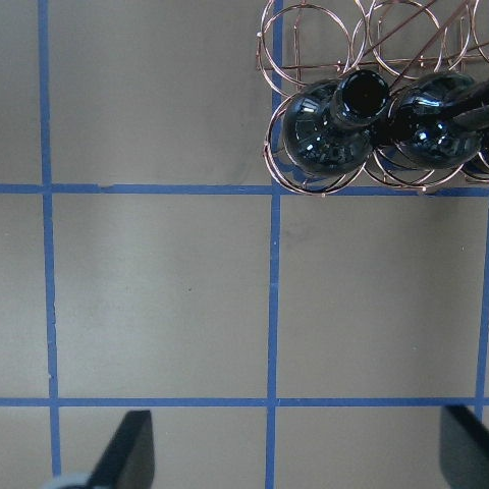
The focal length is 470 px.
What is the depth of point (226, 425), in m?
0.539
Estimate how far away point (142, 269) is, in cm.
51.5
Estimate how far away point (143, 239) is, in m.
0.511
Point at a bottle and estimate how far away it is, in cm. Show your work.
Location: (331, 138)
Opposite edges: (325, 81), (352, 169)
Size in the image = sqrt((352 - 325)**2 + (169 - 81)**2) = 92 px
Physical size ~ 6.7 cm
Distance from the camera = focal length * physical size / size in the image = 470 * 6.7 / 92 = 34.2 cm
